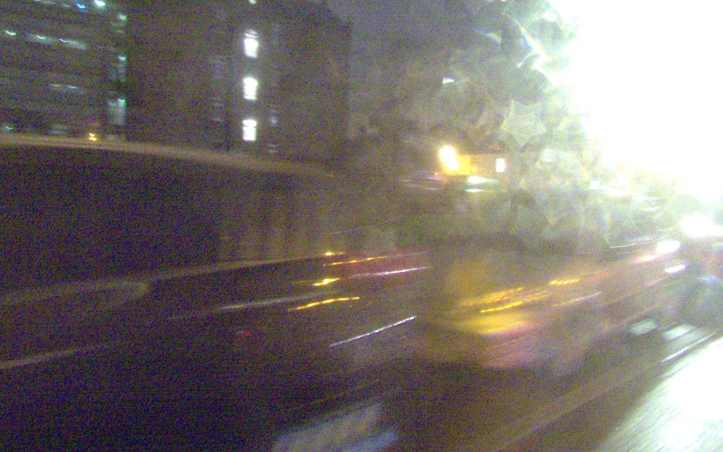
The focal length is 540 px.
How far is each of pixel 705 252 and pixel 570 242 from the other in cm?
456

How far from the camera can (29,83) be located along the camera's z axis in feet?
125

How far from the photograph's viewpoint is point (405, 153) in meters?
16.8

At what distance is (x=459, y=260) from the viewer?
4.92 meters

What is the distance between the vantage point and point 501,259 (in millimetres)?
4785

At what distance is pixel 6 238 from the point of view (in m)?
1.49

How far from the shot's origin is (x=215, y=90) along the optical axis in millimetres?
48014

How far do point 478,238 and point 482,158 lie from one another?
66.2 metres

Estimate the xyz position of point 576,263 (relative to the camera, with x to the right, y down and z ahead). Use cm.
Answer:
(179, 29, 474)

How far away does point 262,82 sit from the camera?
5042 cm

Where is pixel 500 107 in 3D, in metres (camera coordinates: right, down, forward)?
(3.29, -2.72, 13.08)

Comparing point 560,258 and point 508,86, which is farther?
point 508,86

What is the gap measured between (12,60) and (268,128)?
21853 millimetres

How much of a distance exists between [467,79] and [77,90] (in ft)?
120

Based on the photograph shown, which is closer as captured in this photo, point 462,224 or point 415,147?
point 462,224

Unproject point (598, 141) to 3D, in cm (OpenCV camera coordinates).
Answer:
(2579, -894, 6135)

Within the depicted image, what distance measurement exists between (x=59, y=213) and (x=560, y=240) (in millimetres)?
4412

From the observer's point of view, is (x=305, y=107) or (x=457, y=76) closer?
(x=457, y=76)

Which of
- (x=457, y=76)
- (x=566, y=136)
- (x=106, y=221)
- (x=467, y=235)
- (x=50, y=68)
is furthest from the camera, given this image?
(x=566, y=136)

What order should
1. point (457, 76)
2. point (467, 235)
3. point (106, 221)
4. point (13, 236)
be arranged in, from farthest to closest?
point (457, 76), point (467, 235), point (106, 221), point (13, 236)

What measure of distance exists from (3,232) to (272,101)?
2059 inches

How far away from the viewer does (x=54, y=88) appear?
39.0 m

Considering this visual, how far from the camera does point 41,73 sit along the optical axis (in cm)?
3870
